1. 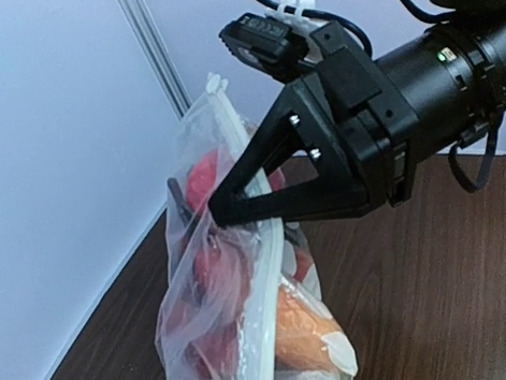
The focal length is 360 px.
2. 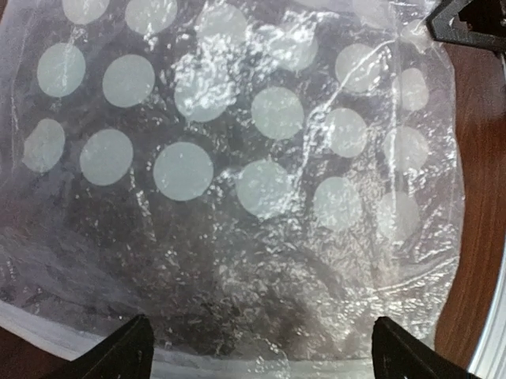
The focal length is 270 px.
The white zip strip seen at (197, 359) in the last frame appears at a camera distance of 107 mm.
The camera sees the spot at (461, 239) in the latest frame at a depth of 168 mm.
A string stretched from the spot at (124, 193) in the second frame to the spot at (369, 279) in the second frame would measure 139 mm.
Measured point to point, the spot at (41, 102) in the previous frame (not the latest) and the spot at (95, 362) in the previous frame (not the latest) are 415 mm apart.
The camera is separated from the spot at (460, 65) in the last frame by 244 mm.
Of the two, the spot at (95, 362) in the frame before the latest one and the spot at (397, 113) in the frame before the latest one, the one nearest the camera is the spot at (397, 113) in the frame before the latest one.
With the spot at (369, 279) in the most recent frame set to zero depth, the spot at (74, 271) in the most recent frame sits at -36 mm.
